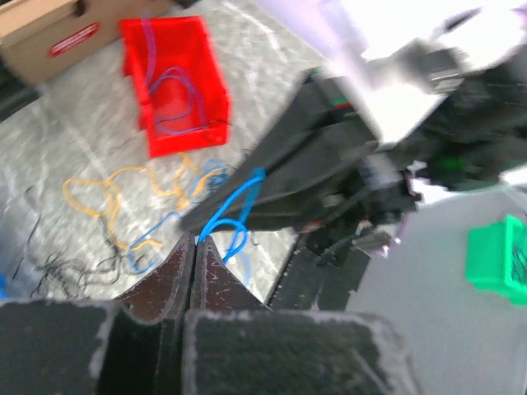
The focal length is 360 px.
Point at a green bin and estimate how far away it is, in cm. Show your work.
Pixel: (514, 240)
Edges: (509, 300), (526, 224)
Size in pixels = √((526 − 509)² + (300 − 224)²) = 78 px
Physical size ≈ 13.7 cm
Depth = focal length × physical size / size in pixels = 360 × 13.7 / 78 = 63.2 cm
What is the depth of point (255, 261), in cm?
52.8
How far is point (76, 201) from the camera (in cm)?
47.1
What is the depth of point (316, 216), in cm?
23.3
